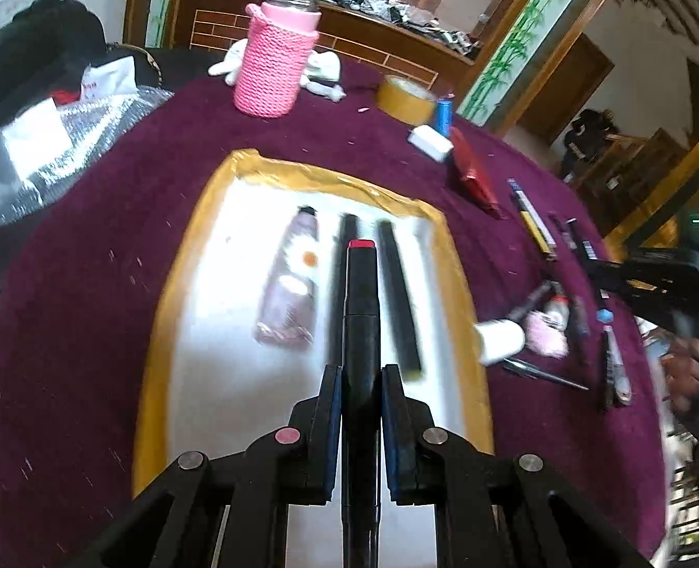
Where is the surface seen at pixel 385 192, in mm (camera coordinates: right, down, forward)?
(29, -76, 255)

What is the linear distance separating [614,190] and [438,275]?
362.0 cm

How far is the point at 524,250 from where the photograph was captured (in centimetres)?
38.3

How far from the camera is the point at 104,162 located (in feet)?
0.717

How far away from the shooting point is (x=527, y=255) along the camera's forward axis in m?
0.378

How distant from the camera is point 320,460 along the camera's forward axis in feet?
0.234

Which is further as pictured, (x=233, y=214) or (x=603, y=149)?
(x=603, y=149)

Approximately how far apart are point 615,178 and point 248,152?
3789mm

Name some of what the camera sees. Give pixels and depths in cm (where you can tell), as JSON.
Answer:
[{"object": "daisy", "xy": [291, 287], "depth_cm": 20.8}, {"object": "pink knitted bottle", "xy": [274, 65], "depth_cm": 27.6}, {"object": "tape roll", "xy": [406, 98], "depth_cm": 44.1}, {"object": "bubble-wrap bag", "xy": [47, 142]}]

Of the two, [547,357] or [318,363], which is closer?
[318,363]

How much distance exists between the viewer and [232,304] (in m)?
0.191

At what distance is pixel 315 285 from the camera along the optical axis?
0.713 ft

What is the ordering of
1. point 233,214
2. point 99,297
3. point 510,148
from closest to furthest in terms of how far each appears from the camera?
point 99,297 < point 233,214 < point 510,148

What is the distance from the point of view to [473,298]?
0.947ft

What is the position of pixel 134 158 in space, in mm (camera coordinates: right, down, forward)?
(-205, -121, 234)

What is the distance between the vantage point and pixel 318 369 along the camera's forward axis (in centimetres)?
18.9

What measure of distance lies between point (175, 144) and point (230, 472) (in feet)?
1.003

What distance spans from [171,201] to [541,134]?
17.165ft
